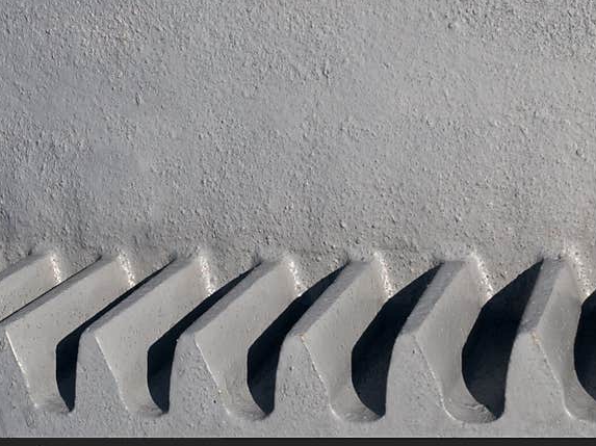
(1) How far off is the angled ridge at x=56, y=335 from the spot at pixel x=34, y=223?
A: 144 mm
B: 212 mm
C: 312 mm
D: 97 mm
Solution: A: 144 mm
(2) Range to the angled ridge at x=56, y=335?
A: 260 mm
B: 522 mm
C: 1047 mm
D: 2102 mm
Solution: C: 1047 mm
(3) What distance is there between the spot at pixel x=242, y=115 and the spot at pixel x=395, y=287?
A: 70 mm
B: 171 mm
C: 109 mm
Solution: B: 171 mm
